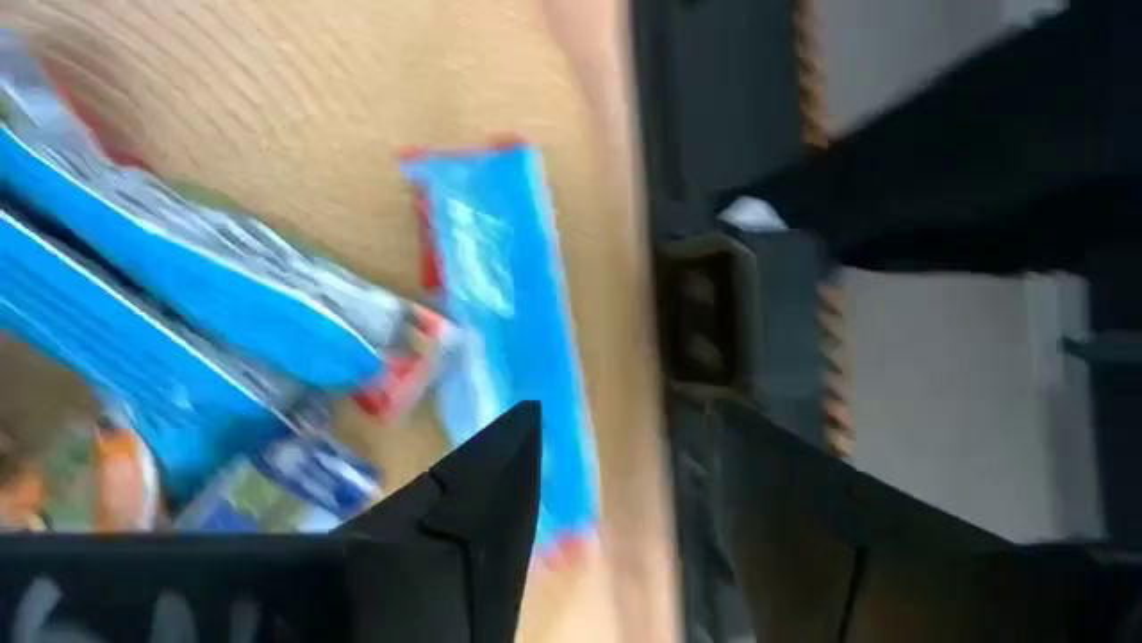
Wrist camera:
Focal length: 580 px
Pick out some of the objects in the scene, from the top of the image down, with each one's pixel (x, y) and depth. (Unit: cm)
1. blue snack packet: [488, 215], 14.6 cm
2. colorful candy wrapper: [414, 358], 14.1 cm
3. blue snack packet: [197, 406], 12.9 cm
4. colorful candy wrapper: [100, 477], 12.3 cm
5. colorful candy wrapper: [311, 483], 13.7 cm

